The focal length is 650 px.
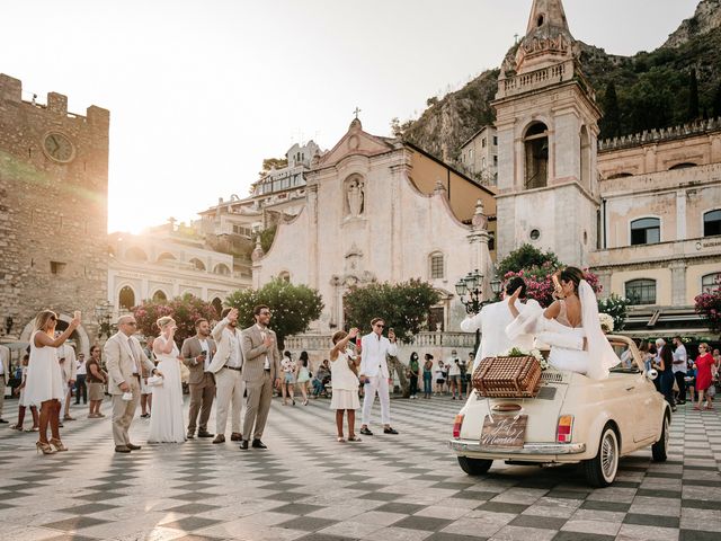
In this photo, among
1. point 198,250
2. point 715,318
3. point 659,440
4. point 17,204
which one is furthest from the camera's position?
point 198,250

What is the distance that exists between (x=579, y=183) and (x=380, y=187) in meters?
11.9

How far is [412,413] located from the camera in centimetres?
1831

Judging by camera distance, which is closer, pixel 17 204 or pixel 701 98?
pixel 17 204

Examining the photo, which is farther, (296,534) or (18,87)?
(18,87)

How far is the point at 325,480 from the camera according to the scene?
7109 mm

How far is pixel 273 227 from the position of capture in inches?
2997

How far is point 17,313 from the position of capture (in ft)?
110

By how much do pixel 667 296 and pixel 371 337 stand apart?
28950mm

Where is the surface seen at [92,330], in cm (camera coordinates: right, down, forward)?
(-1508, 340, 3688)

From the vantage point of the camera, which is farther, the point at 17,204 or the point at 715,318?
the point at 17,204

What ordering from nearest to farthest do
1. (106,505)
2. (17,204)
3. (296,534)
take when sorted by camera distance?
(296,534)
(106,505)
(17,204)

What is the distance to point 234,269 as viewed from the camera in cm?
6862

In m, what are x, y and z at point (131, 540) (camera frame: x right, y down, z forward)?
(-1.62, 1.91, 4.63)

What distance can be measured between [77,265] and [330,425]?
26.7 m

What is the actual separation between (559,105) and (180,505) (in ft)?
115

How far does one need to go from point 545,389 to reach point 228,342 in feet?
19.8

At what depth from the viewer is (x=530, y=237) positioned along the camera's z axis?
3697 cm

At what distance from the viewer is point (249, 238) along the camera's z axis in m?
77.6

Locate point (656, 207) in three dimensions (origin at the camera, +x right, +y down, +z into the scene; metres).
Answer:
(18.39, -3.89, 40.69)

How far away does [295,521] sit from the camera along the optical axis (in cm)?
519

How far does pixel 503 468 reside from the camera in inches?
304

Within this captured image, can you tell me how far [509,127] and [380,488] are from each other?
3485 cm
